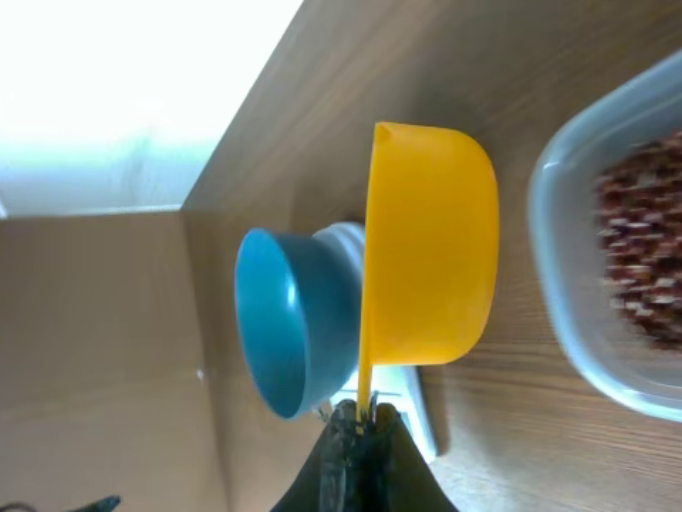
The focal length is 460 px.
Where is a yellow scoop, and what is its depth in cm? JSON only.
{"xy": [431, 228], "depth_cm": 10.5}
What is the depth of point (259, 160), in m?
0.673
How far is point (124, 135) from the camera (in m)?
0.749
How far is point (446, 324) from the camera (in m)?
0.107
